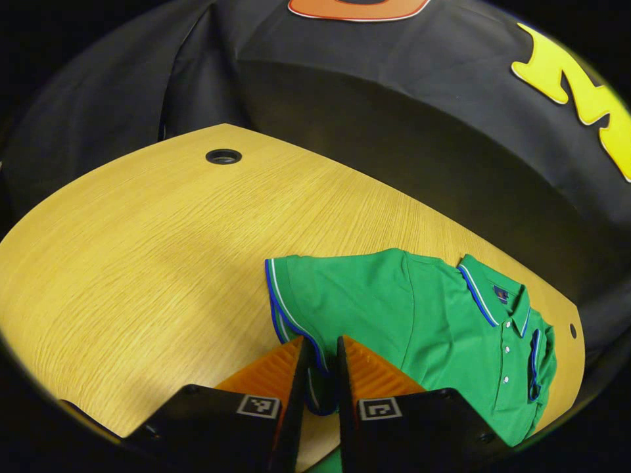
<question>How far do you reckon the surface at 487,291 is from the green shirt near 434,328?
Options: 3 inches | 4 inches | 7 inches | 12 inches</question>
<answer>4 inches</answer>
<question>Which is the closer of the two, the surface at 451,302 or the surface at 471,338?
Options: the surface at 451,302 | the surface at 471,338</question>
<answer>the surface at 471,338</answer>
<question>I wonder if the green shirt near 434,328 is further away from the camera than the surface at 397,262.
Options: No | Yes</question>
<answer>No</answer>
